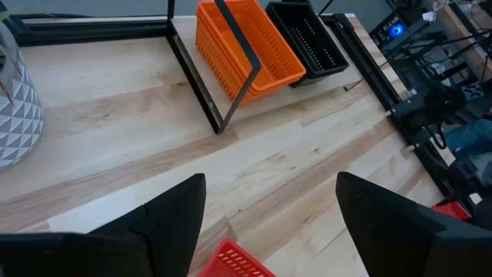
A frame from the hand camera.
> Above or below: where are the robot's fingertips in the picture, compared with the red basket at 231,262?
above
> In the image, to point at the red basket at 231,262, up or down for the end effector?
down
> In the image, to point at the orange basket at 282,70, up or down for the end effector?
up
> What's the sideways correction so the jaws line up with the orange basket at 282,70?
right by 1.7 inches
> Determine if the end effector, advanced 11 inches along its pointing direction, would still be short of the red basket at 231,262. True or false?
false
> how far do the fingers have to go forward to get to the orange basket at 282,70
12.8 inches
